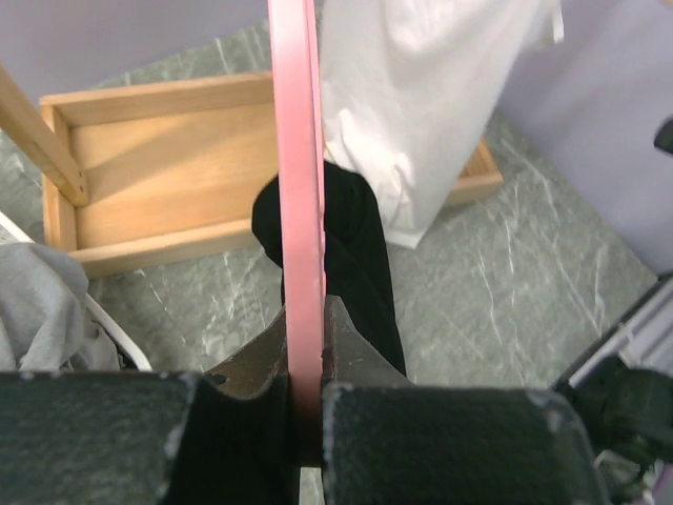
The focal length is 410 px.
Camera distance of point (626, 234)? Approx. 635 millimeters
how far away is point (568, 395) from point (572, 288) Approx. 150 millimeters
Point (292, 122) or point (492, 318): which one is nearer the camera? Point (292, 122)
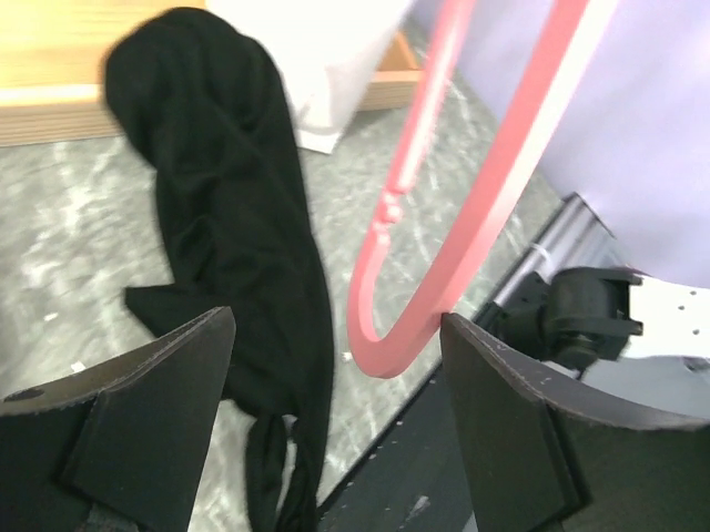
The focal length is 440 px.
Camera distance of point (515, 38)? Approx. 588 millimeters
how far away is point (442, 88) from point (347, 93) Approx. 258 millimeters
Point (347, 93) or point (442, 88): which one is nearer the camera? Point (442, 88)
